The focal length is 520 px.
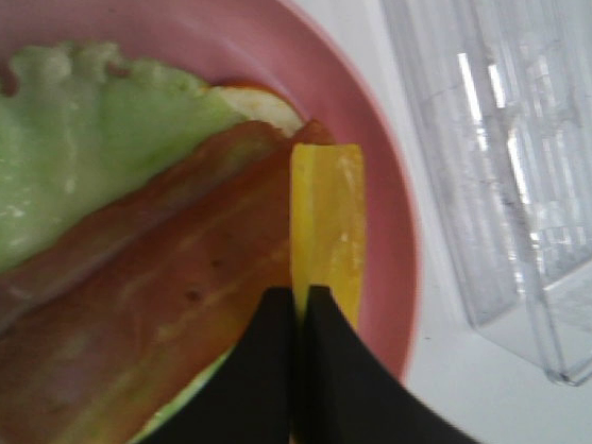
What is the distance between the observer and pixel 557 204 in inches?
10.99

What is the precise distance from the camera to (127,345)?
0.150 m

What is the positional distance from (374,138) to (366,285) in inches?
2.28

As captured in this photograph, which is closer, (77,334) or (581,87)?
(77,334)

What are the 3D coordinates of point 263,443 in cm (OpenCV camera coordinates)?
(-0.4, 2.6, 6.5)

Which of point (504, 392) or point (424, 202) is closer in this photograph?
point (424, 202)

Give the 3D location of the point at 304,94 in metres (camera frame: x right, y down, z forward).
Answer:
(0.003, -0.046, 0.186)

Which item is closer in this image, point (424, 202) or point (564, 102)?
point (424, 202)

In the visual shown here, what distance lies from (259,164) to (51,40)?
7.2cm

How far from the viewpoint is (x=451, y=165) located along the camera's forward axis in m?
0.242

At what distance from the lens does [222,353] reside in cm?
16.3

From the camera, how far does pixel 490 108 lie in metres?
0.254

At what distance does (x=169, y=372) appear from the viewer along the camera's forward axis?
0.513ft

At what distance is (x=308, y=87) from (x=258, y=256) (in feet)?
0.213

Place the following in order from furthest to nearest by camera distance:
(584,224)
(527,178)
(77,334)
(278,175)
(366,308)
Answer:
(584,224)
(527,178)
(366,308)
(278,175)
(77,334)

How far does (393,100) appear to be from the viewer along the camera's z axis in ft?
0.744

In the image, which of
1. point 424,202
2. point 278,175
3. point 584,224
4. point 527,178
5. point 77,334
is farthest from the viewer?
point 584,224

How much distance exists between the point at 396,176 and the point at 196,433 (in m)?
0.140

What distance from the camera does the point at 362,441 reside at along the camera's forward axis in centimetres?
6.6

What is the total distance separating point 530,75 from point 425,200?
0.304ft

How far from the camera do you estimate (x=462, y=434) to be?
0.068 meters

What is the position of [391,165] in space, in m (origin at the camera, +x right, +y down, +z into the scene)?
(0.035, -0.021, 0.190)
